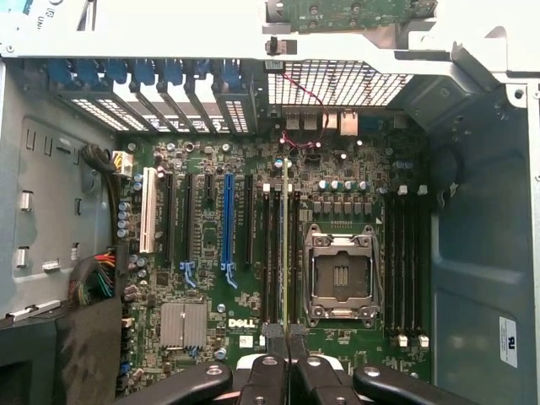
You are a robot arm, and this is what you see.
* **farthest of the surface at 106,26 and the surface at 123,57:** The surface at 106,26
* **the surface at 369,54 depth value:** 20.5 centimetres
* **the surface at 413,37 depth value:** 21.6 centimetres
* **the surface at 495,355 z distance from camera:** 23.7 centimetres
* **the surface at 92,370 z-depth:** 26.4 centimetres
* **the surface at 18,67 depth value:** 21.6 centimetres
